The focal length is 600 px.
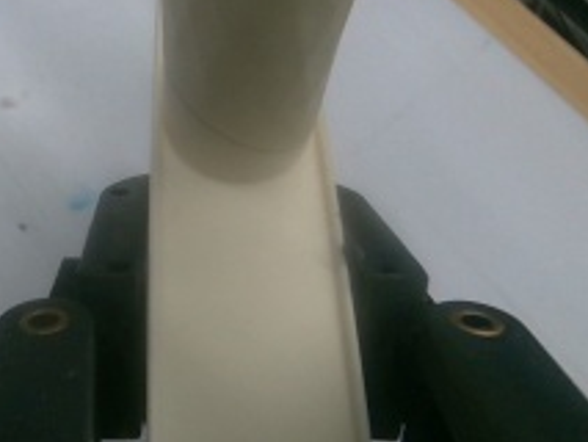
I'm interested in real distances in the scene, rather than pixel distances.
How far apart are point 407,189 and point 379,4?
0.401ft

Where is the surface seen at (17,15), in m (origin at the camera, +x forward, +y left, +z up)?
(0.224, 0.110, 0.083)

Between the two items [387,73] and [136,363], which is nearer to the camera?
[136,363]

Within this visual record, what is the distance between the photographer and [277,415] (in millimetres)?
75

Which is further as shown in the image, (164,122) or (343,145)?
(343,145)

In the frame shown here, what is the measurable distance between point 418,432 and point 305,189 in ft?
0.124

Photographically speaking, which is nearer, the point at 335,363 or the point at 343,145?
the point at 335,363

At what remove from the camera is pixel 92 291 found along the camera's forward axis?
0.254 ft

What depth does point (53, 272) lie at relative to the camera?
0.183 metres

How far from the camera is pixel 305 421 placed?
7.5 cm

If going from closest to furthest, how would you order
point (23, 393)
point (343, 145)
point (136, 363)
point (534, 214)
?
1. point (23, 393)
2. point (136, 363)
3. point (343, 145)
4. point (534, 214)

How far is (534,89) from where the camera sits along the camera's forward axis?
363mm

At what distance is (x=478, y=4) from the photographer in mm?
410

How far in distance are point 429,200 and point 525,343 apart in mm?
209

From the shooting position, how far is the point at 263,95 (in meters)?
0.086

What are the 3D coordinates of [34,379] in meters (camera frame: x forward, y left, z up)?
(0.059, 0.027, -0.017)

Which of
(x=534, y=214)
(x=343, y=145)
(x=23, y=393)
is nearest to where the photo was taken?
(x=23, y=393)

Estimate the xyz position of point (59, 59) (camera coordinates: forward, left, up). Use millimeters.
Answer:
(224, 92, 64)

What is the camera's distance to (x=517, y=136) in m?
0.333

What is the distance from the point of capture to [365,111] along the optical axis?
0.951 feet

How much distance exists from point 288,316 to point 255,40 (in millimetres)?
37

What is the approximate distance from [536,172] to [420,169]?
73 mm

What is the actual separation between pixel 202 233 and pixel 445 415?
0.130 feet
